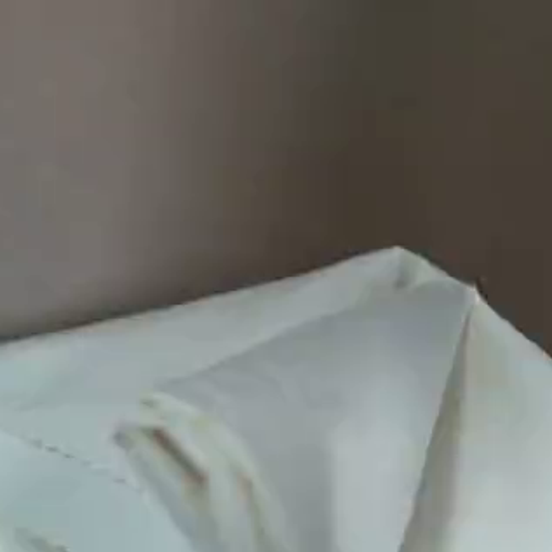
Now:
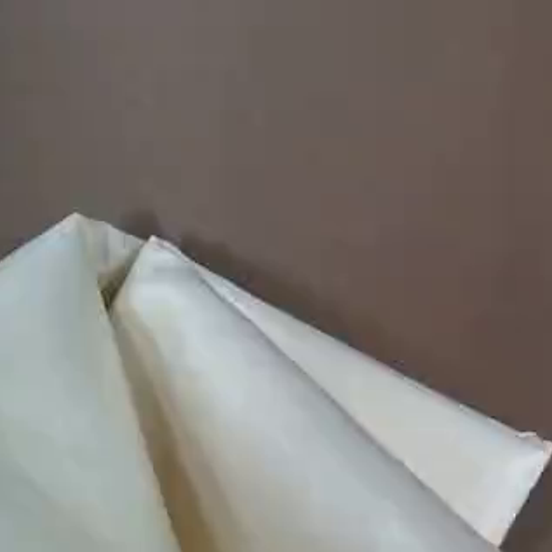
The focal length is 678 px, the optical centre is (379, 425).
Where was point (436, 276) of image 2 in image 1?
out of view
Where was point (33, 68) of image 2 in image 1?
out of view
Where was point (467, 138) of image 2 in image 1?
out of view
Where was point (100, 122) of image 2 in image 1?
out of view
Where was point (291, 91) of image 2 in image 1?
out of view
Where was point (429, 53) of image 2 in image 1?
out of view
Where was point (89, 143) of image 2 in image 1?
out of view
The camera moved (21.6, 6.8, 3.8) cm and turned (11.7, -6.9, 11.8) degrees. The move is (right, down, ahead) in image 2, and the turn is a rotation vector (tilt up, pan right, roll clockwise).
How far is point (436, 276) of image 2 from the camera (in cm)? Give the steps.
Match in image 1: out of view, so can't triangulate
Estimated depth ≈ 24.8 cm
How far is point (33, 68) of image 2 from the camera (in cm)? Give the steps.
Match in image 1: out of view, so can't triangulate
Estimated depth ≈ 24.5 cm
